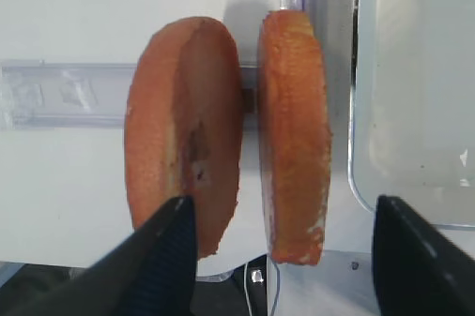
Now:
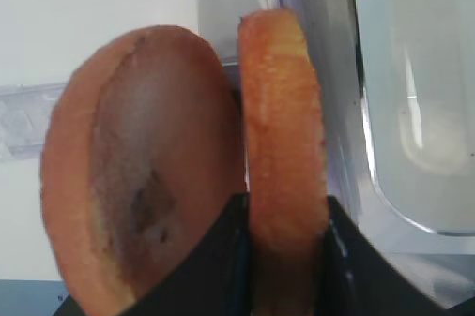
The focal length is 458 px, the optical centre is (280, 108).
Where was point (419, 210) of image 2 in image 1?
hidden
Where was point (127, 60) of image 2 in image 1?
[196, 34]
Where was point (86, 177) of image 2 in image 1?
[168, 107]
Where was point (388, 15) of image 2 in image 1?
[373, 45]
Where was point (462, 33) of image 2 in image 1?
[425, 66]
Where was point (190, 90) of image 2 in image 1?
[223, 72]
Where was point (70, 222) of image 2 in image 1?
[149, 139]
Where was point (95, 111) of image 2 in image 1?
[178, 61]
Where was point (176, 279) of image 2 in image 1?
on the gripper
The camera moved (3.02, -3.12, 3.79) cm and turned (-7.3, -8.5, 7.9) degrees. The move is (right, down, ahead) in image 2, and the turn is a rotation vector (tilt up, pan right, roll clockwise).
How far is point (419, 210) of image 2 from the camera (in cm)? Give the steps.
In image 1: hidden, so can't triangulate
Estimated depth ≈ 18.1 cm
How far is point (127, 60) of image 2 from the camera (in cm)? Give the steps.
In image 1: (196, 34)
Lens distortion: small
With the camera's turn undone = (196, 34) rotated by (7.3, 8.5, -7.9) degrees = (250, -18)
Shift in x = 250 - 127 = 123 px
Pixels from centre = 250 - 280 = -30 px
Depth = (focal length · move right - pixels from centre · move ahead) / shift = (458 · 3.02 - (-30) · 3.79) / 123 = (1383.16 - (-113.7)) / 123 = 1496.86 / 123 = 12.2 cm
